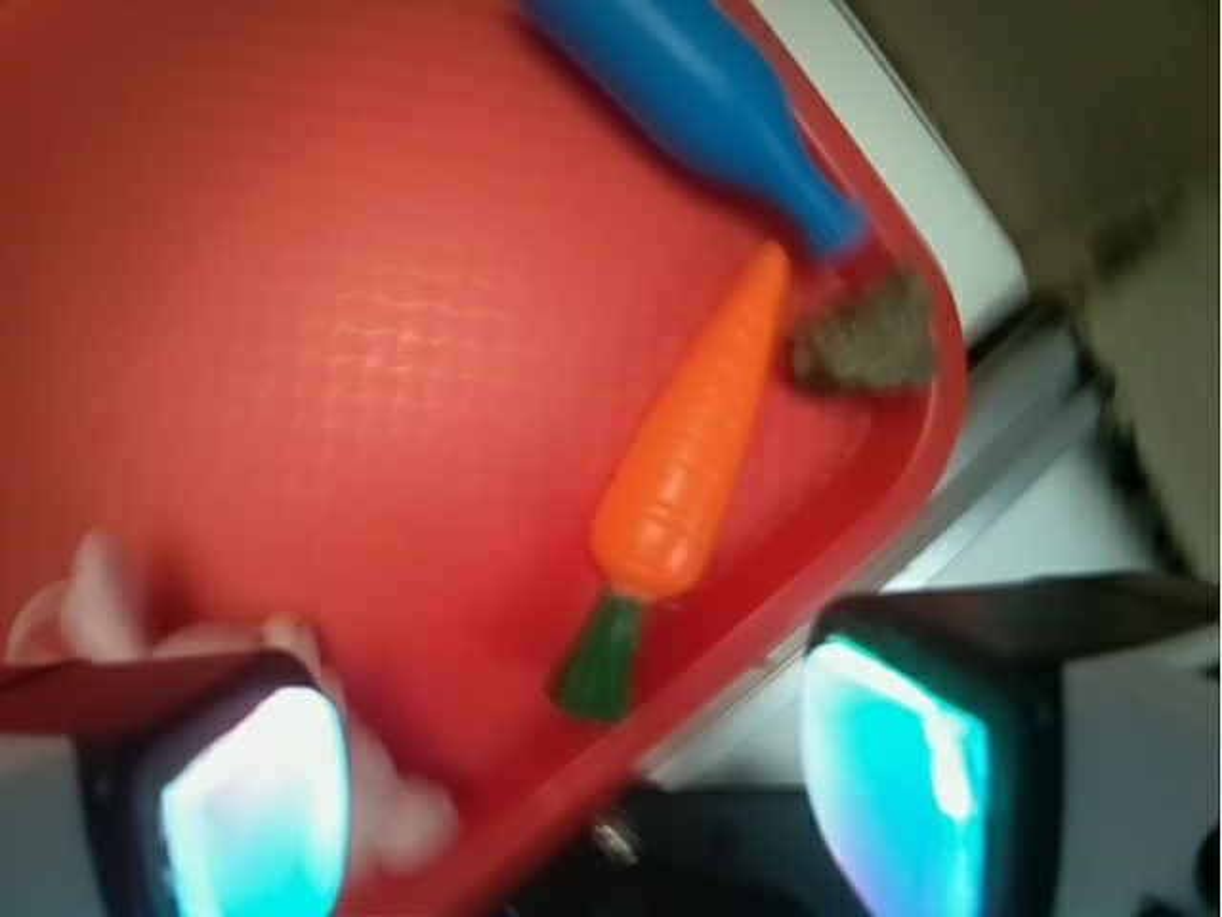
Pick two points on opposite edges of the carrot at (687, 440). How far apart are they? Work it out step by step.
Physical size: about 13.0 cm
Opposite edges: (584, 717), (760, 248)
Size in pixels = sqrt((760 - 584)^2 + (717 - 248)^2) = 501 px
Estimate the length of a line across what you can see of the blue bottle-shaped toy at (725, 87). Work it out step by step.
Physical size: about 3.1 cm
Opposite edges: (665, 149), (758, 54)
Size in pixels = sqrt((758 - 665)^2 + (149 - 54)^2) = 133 px
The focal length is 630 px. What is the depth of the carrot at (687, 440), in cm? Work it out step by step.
Distance = focal length * physical size / size in pixels = 630 * 13.0 / 501 = 16.3 cm
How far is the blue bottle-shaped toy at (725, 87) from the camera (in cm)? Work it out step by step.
Distance = focal length * physical size / size in pixels = 630 * 3.1 / 133 = 14.7 cm
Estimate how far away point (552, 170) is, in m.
0.169
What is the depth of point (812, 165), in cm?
15.7
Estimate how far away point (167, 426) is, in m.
0.157
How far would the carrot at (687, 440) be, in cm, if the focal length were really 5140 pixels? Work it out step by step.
Distance = focal length * physical size / size in pixels = 5140 * 13.0 / 501 = 133.4 cm
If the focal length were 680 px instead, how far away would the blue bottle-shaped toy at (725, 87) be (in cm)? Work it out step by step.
Distance = focal length * physical size / size in pixels = 680 * 3.1 / 133 = 15.8 cm
